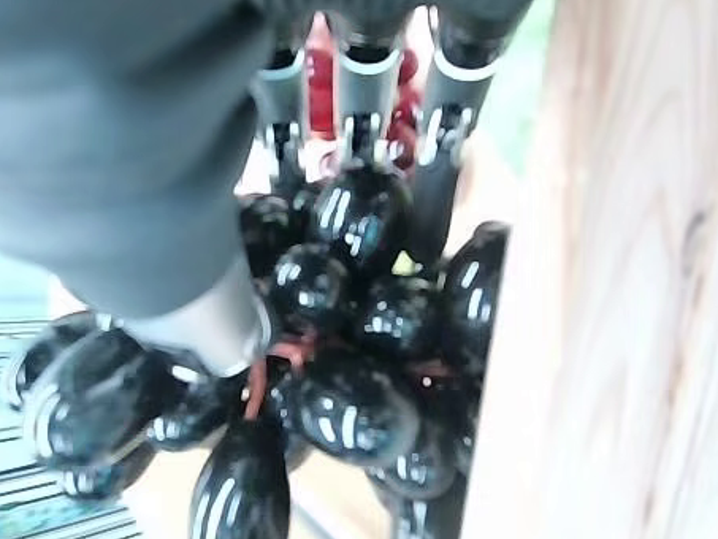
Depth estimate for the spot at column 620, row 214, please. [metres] I'd estimate 0.086 metres.
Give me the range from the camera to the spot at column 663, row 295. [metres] Looks like 0.094 metres.
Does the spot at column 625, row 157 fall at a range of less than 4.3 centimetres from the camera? No.
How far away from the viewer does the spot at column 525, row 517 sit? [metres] That's 0.099 metres.
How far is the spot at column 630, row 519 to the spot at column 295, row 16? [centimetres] Close to 11.4 centimetres.
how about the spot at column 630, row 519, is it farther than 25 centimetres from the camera No.
